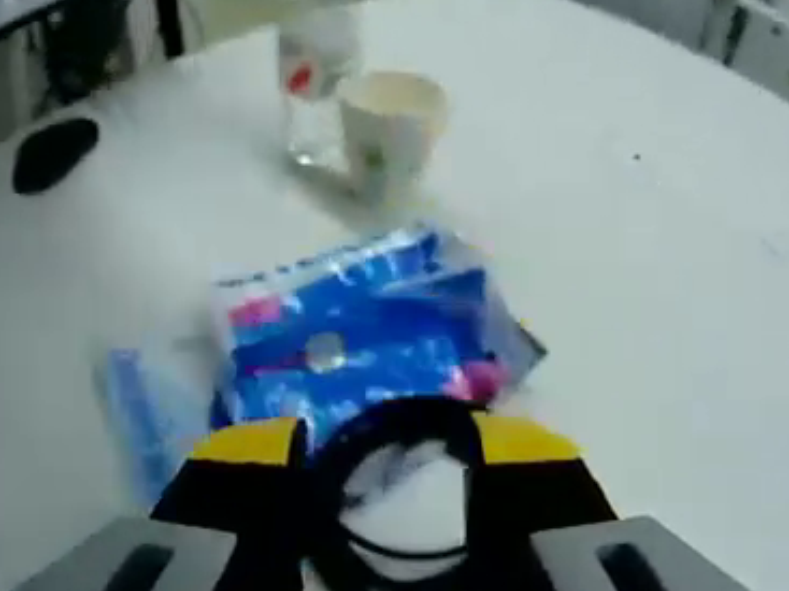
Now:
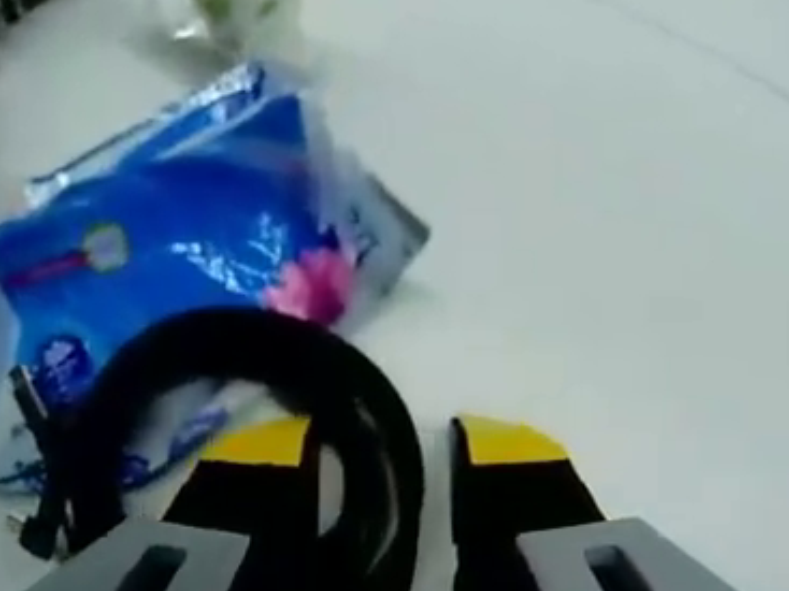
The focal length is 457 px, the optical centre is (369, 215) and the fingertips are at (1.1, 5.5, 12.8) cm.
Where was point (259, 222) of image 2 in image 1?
[441, 343]
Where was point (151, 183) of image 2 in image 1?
[365, 311]
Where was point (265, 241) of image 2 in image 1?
[443, 355]
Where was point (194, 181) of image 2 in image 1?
[398, 312]
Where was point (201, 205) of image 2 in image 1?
[400, 329]
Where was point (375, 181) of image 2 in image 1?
[515, 321]
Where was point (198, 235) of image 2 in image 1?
[398, 348]
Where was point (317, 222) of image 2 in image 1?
[479, 345]
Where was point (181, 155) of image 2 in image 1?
[392, 295]
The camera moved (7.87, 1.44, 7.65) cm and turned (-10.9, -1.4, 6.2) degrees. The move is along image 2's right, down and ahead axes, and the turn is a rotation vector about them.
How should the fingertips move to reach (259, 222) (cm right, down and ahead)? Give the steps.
Same point in image 1: (441, 343)
Lens distortion: small
Corrected for the turn = (441, 343) rotated by (10.9, 1.4, -6.2) degrees = (458, 245)
Disparity in x = 458 - 259 = 199 px
Pixels from centre = 458 - 369 = 89 px
Depth = (focal length × move right - pixels from centre × move ahead) / disparity = (457 × 7.87 - 89 × 7.65) / 199 = (3596.59 - 680.85) / 199 = 2915.74 / 199 = 14.7 cm
Right of the camera = (x - centre x) × depth / focal length = (259 - 369) × 14.7 / 457 = -3.5 cm
Down from the camera = (y - centre y) × depth / focal length = (222 - 215) × 14.7 / 457 = 0.2 cm
From the fingertips = (right, down, depth) - fingertips = (-3.5, 0.2, 14.7) - (1.1, 5.5, 12.8) = (-4.6, -5.3, 1.9) cm
Is that point where the fingertips would close? no
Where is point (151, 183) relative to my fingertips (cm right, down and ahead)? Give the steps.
Same point in image 1: (365, 311)
Lens distortion: too large to triangulate
Depth by eye ≈ 13.9 cm
Right of the camera ≈ -7.2 cm
Down from the camera ≈ -1.1 cm
From the fingertips = (right, down, depth) - fingertips = (-7.2, -1.1, 13.9) - (1.1, 5.5, 12.8) = (-8.3, -6.6, 1.1) cm
Is that point where the fingertips would close? no
